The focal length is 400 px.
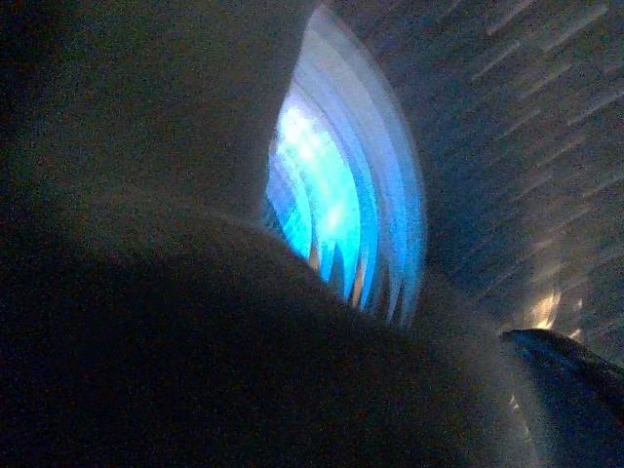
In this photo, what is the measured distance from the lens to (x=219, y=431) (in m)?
0.061

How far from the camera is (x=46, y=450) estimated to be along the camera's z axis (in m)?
0.052

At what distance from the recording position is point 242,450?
0.060 meters

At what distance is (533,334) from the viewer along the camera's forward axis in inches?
3.08
